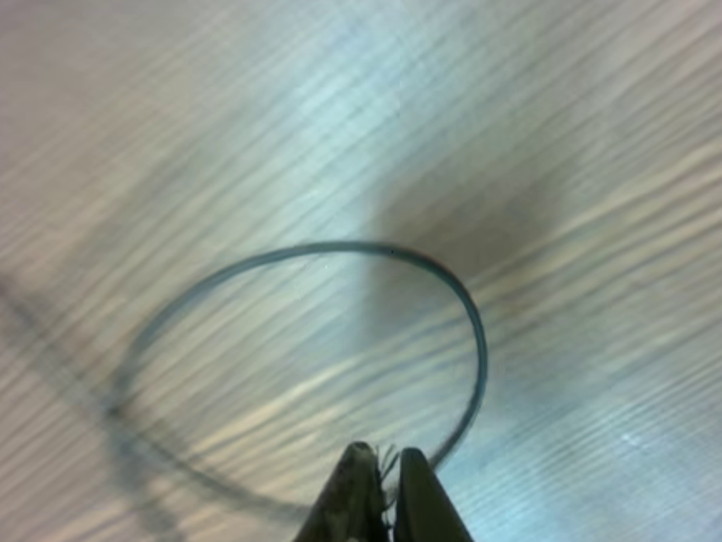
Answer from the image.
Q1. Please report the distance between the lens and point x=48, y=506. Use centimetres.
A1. About 29.2 centimetres from the camera.

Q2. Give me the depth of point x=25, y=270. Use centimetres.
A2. Roughly 26.7 centimetres.

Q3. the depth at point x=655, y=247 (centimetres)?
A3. That's 23.1 centimetres.

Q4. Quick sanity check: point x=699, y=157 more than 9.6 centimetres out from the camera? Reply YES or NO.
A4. YES

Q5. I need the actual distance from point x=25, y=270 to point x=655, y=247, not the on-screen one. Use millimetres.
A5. Best guess: 295 millimetres.

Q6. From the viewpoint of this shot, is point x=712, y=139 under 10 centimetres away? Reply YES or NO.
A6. NO

